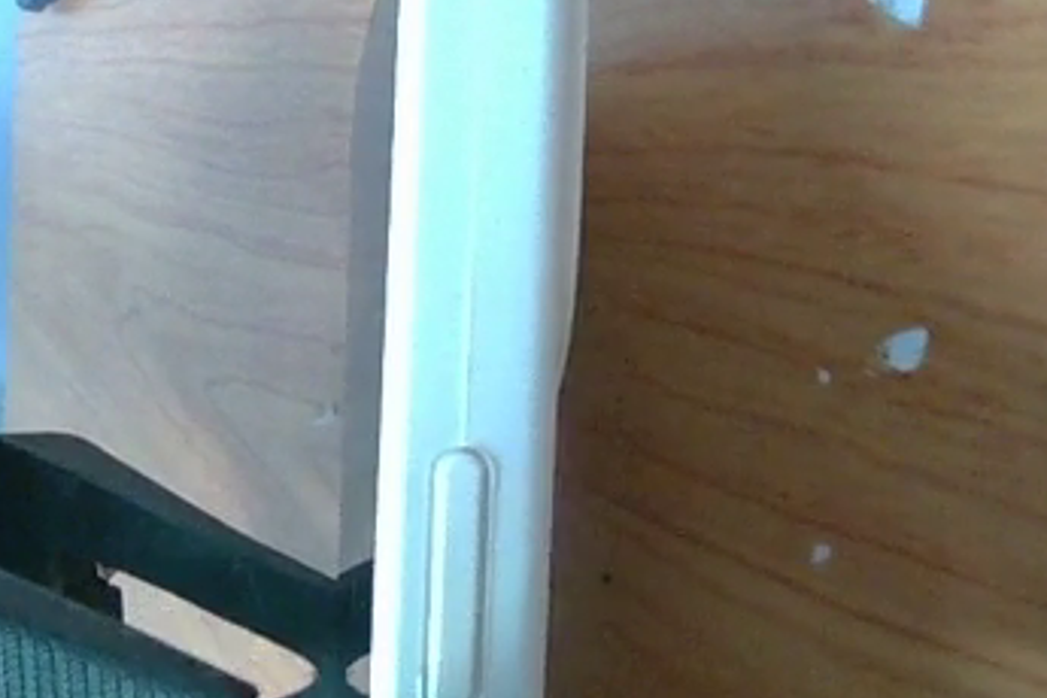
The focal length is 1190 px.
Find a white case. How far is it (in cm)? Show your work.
Position in the image: (474, 298)
Edges: (377, 482), (550, 489)
Apparent size = √((550 − 377)² + (489 − 482)²) = 173 px
True size ≈ 1.1 cm
Depth = focal length × true size / apparent size = 1190 × 1.1 / 173 = 7.6 cm
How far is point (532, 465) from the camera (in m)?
0.079
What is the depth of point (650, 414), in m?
0.133
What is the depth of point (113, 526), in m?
0.172
